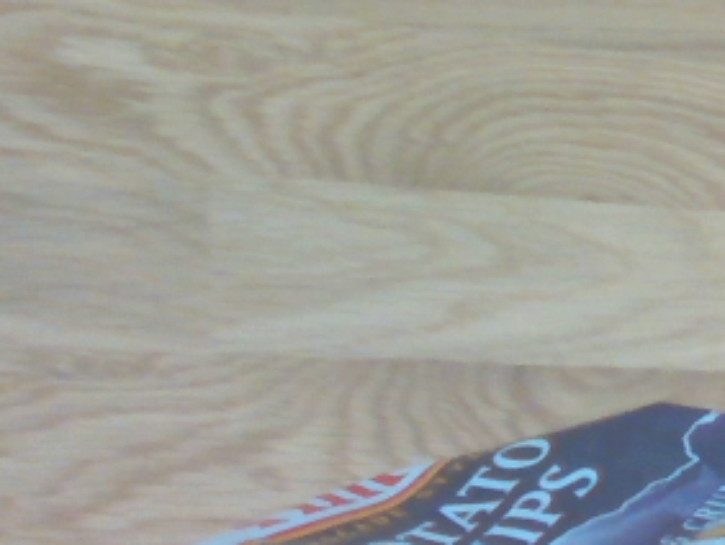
The distance from the camera to the surface at <101, 404> is 15.9 inches.
The surface at <392, 353> lies at roughly 17.1 inches from the camera.
Along the camera's viewing axis, the surface at <191, 505> is 16.0 inches out.
By my estimate, the surface at <206, 368> is 16.4 inches from the camera.
Along the camera's viewing axis, the surface at <271, 16> is 17.5 inches out.
The surface at <309, 469> lies at roughly 16.5 inches from the camera.
